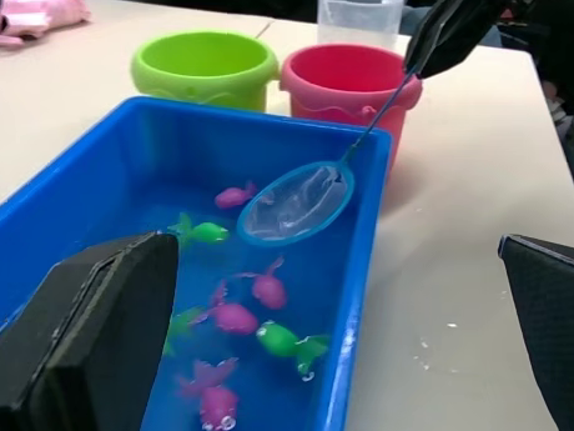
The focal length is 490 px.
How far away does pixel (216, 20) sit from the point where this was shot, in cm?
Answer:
Estimated at 78.6 cm.
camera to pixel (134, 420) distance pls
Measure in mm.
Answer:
Pixel (134, 420) sits about 75 mm away.
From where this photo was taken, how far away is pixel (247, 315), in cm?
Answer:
27.7 cm.
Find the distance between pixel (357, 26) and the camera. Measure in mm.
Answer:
Around 539 mm.
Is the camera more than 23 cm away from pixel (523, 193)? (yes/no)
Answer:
yes
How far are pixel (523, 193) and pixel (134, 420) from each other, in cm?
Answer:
roughly 42.2 cm
